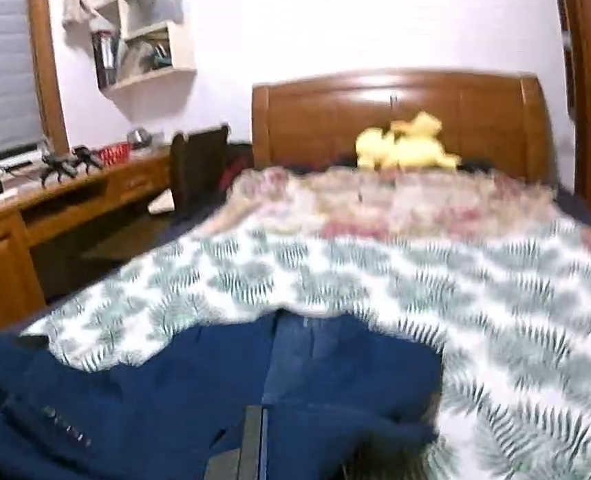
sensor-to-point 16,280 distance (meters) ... 1.27
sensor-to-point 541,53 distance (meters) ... 1.66
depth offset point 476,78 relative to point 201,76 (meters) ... -0.39
